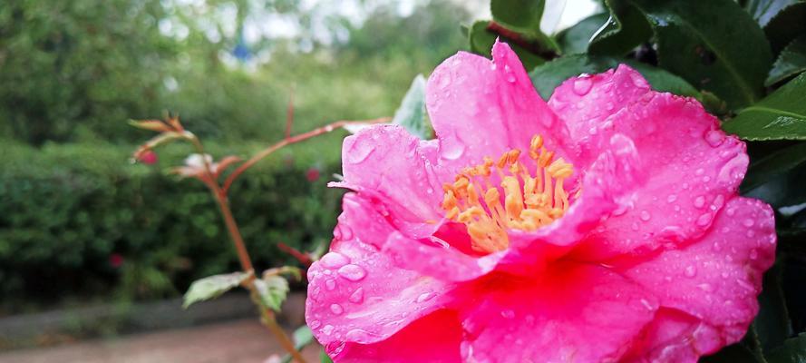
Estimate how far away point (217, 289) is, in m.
0.267
